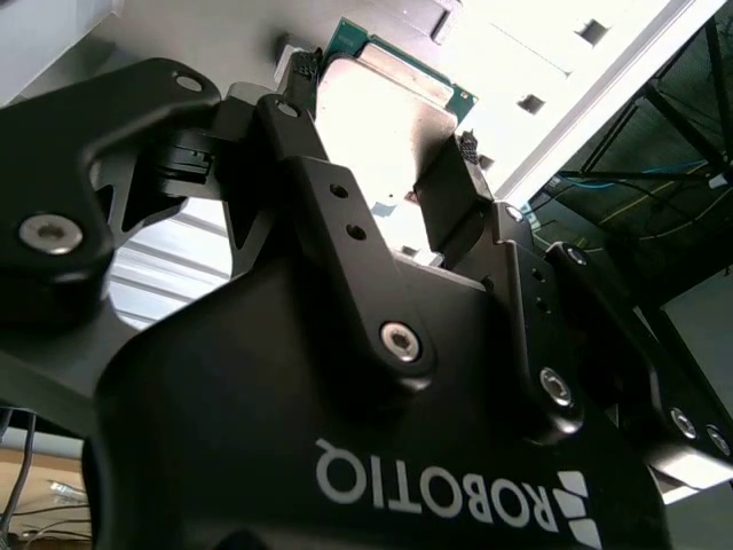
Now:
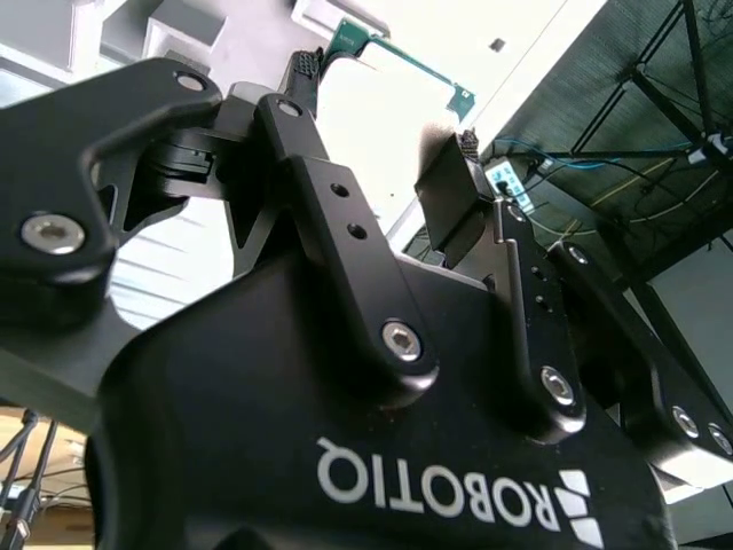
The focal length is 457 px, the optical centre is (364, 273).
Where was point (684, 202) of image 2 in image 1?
[694, 220]
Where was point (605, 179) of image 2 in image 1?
[614, 197]
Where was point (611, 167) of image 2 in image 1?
[620, 187]
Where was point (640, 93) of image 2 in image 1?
[653, 109]
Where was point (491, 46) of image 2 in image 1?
[527, 109]
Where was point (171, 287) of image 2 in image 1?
hidden
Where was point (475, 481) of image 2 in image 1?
moved
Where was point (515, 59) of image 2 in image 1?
[555, 123]
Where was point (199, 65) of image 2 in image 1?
hidden
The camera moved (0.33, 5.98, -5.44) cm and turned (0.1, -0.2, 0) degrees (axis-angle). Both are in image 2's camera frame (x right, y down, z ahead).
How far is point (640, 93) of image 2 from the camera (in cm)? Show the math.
In image 1: (653, 109)
Lens distortion: small
Corrected for the turn = (653, 109) rotated by (-0.1, 0.2, 0) degrees = (655, 110)
Parallax in y = 110 - 93 = 17 px
Pixels from centre = 110 - 273 = -163 px
Depth = (focal length * move down - pixels from centre * move ahead) / parallax = (457 * 5.98 - (-163) * (-5.44)) / 17 = (2732.86 - 886.72) / 17 = 1846.14 / 17 = 108.6 cm
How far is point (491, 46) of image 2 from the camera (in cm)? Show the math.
In image 1: (527, 109)
Lens distortion: small
Corrected for the turn = (527, 109) rotated by (-0.1, 0.2, 0) degrees = (529, 110)
Parallax in y = 110 - 46 = 64 px
Pixels from centre = 110 - 273 = -163 px
Depth = (focal length * move down - pixels from centre * move ahead) / parallax = (457 * 5.98 - (-163) * (-5.44)) / 64 = (2732.86 - 886.72) / 64 = 1846.14 / 64 = 28.8 cm
